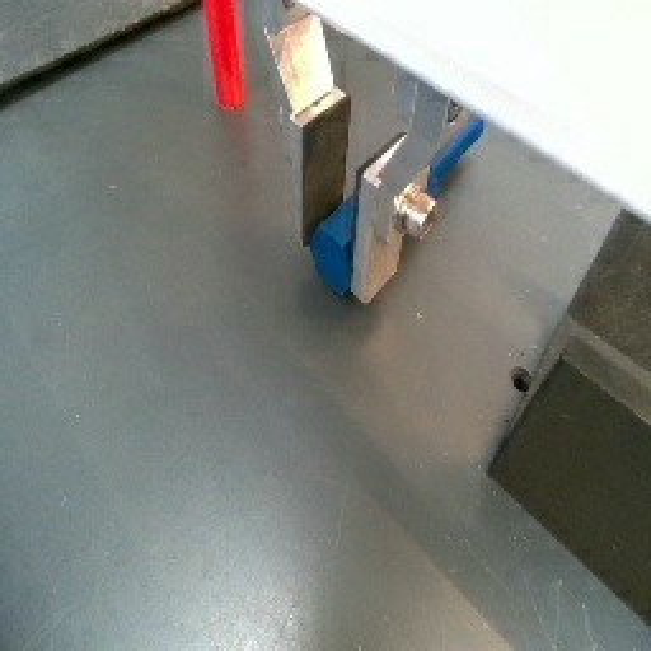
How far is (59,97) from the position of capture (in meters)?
0.222

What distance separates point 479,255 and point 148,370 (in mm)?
136

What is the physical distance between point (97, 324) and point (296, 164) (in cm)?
8.7

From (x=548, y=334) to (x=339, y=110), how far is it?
0.326 feet

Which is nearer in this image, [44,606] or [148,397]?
[44,606]

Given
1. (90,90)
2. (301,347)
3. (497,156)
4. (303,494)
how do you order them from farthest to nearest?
1. (90,90)
2. (497,156)
3. (301,347)
4. (303,494)

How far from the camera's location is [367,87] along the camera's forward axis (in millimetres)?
229

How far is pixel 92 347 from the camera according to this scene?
14.5cm

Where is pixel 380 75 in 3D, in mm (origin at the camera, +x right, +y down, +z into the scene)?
(37, -113, 236)

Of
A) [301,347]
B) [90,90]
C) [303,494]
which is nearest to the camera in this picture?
[303,494]

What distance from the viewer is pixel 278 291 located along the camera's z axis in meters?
0.158

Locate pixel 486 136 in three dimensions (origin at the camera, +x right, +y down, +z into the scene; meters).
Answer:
(0.089, -0.076, 0.209)

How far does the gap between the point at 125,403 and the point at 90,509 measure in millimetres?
27

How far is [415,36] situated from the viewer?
74 mm

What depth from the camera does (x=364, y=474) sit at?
12.4 centimetres

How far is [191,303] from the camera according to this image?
0.509ft

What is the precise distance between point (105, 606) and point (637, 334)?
177 mm

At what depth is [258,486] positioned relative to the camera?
0.401 feet

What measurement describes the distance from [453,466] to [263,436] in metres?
0.061

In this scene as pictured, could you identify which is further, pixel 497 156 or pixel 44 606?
pixel 497 156

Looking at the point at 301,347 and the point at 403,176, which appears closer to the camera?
the point at 403,176

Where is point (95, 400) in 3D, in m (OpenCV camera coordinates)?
(-0.076, 0.019, 0.135)

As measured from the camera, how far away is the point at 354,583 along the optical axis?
0.361ft
